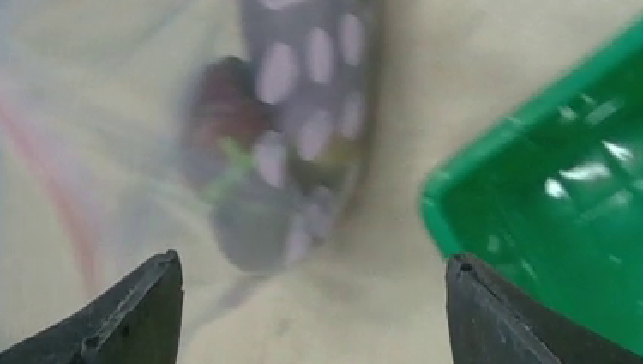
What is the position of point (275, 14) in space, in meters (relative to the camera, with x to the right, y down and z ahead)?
(-0.023, -0.083, 0.367)

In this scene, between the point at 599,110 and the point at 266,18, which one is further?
the point at 266,18

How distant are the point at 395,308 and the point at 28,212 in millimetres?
372

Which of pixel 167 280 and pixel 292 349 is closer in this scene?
pixel 167 280

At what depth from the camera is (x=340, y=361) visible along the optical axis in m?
0.452

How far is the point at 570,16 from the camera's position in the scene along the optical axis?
369mm

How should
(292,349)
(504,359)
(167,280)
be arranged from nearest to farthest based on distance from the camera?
(504,359)
(167,280)
(292,349)

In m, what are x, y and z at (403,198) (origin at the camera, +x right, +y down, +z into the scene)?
(0.047, 0.009, 0.426)

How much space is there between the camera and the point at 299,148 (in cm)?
37.9

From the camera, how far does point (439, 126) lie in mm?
412

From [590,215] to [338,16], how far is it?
0.529 feet

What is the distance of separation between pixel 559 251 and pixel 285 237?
13.9 centimetres

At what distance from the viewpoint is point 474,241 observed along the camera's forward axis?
0.353 meters

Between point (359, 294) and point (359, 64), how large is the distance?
13.6 cm

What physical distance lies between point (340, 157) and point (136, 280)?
0.278 metres

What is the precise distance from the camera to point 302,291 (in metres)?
0.470

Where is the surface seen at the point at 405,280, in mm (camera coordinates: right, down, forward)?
(48, 56, 425)

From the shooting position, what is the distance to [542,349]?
97mm

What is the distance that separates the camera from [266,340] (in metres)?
0.487

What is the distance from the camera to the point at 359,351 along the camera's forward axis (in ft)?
1.455

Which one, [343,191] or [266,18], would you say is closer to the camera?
[266,18]

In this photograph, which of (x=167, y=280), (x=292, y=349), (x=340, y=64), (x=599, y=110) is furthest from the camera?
(x=292, y=349)

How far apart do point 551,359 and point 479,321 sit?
0.028 meters
